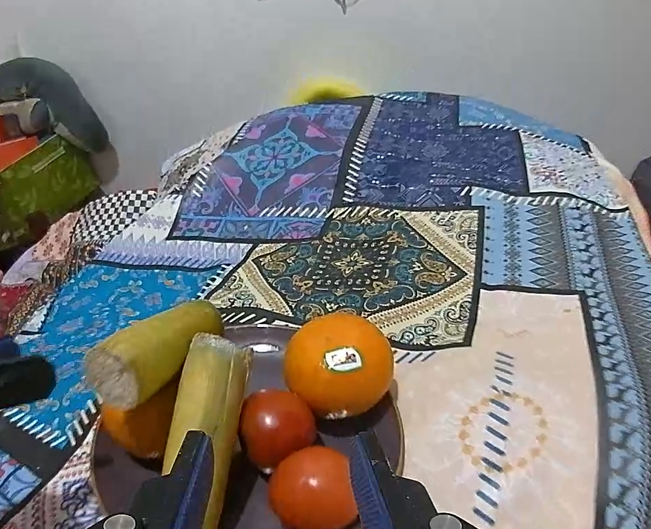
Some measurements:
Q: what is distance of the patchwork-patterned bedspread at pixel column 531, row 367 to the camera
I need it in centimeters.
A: 25.5 cm
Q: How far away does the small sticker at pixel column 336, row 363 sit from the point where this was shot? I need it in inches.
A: 9.2 in
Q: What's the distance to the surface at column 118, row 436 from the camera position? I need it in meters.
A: 0.212 m
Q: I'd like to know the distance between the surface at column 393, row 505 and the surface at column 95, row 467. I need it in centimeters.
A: 21.3 cm
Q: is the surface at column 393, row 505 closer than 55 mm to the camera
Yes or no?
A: No
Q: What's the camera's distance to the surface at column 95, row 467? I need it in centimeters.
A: 20.9 cm
